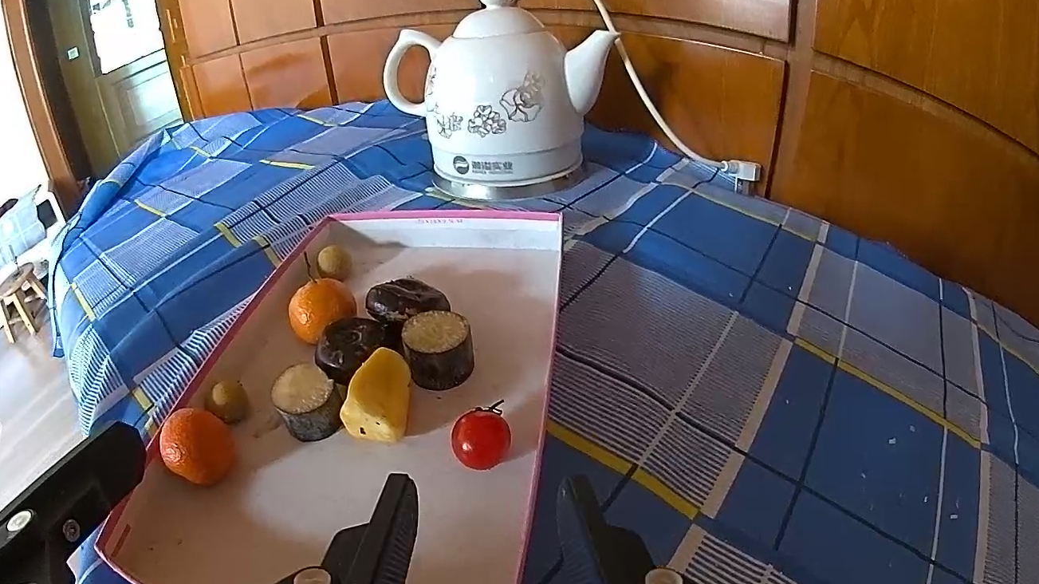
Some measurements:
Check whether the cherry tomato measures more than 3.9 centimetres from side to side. No.
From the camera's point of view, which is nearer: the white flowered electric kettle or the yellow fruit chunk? The yellow fruit chunk.
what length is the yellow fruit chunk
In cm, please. Approx. 4.5 centimetres.
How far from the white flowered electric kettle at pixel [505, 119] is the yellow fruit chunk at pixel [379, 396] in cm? Approx. 27.6 centimetres.
